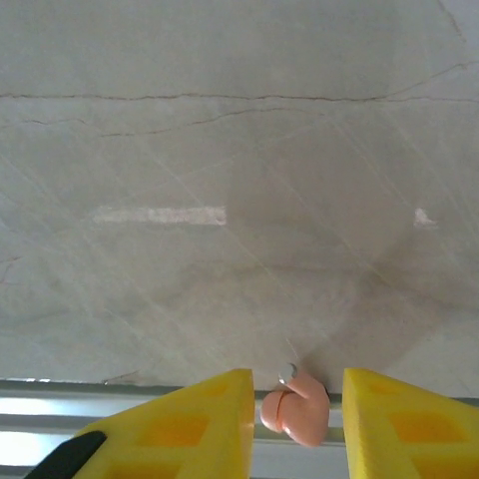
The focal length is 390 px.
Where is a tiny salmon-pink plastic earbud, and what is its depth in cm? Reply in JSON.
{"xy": [296, 411], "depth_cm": 12.3}
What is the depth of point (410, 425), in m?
0.07
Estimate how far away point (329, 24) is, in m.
0.08
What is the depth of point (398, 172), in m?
0.10
